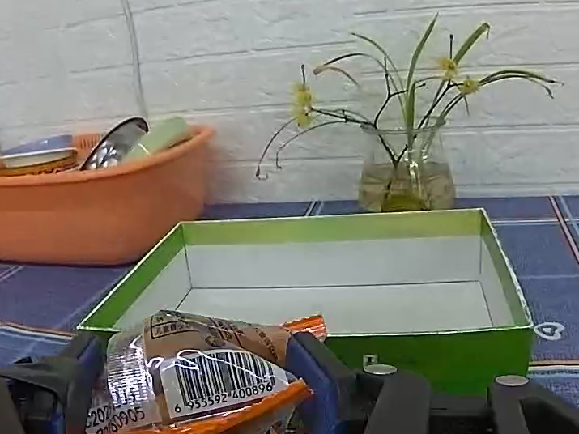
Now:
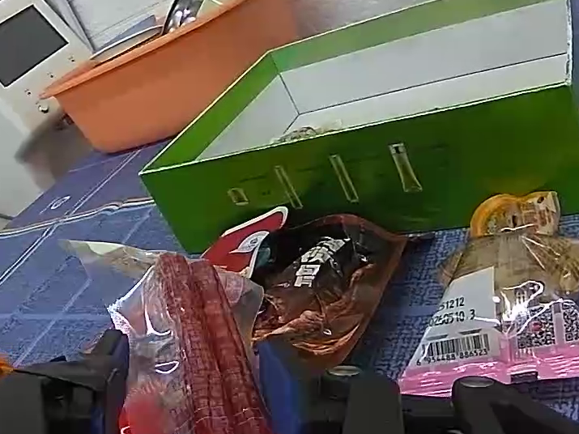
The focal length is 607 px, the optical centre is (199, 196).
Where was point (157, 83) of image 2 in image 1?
[62, 212]
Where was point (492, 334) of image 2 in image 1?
out of view
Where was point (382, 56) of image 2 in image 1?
[296, 258]
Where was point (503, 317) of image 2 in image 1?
out of view
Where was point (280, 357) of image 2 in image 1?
on the gripper
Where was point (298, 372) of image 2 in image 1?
on the gripper
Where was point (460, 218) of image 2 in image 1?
out of view
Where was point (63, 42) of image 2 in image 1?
out of view
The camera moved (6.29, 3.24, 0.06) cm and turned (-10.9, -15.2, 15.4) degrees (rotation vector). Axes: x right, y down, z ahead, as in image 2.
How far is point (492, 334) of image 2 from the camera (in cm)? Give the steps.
In image 1: out of view, so can't triangulate
Estimated depth ≈ 18.2 cm
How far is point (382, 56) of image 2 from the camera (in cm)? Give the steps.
In image 1: (296, 258)
Lens distortion: too large to triangulate
Estimated depth ≈ 47.6 cm
